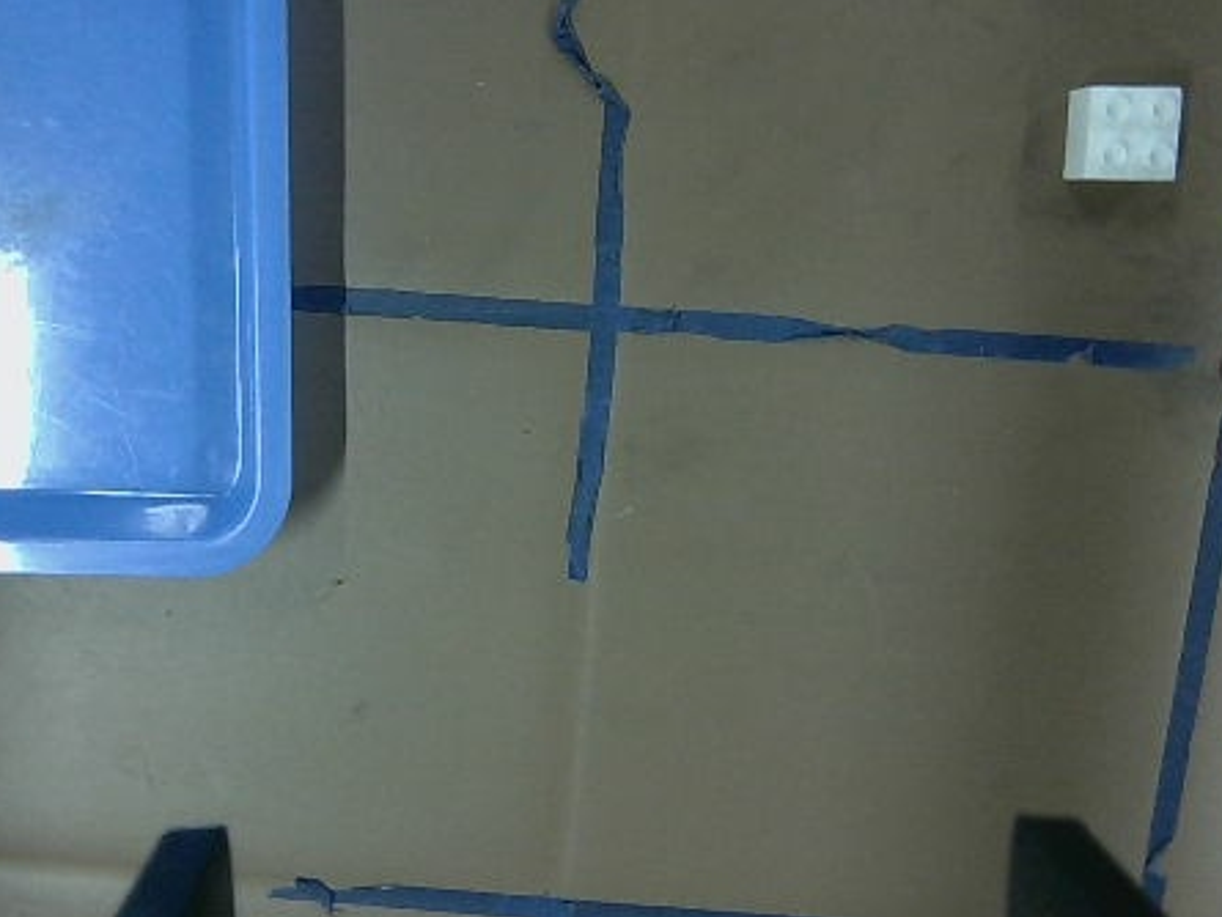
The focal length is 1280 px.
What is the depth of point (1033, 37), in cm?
45.6
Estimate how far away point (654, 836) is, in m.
0.508
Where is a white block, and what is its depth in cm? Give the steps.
Position in the image: (1121, 127)
Opposite edges: (1069, 133), (1179, 133)
Apparent span = 1179 - 1069 = 110 px
Real span ≈ 3.6 cm
Depth = focal length * real span / apparent span = 1280 * 3.6 / 110 = 41.9 cm
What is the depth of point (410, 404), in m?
0.482
